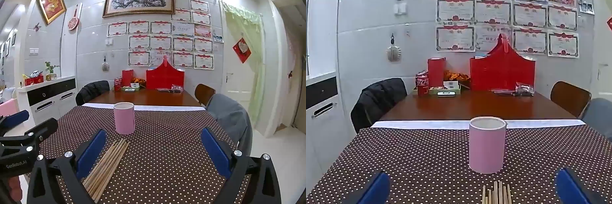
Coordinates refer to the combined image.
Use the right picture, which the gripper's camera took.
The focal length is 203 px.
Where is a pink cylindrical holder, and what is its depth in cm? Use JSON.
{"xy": [487, 145], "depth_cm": 39.4}
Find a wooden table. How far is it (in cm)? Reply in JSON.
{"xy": [470, 104], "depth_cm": 90.4}
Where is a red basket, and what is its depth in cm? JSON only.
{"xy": [501, 71], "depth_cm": 115.5}
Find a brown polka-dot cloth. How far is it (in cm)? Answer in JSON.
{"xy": [421, 164], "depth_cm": 44.0}
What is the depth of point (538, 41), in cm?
125.6
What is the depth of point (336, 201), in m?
0.286
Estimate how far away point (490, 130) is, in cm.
38.2
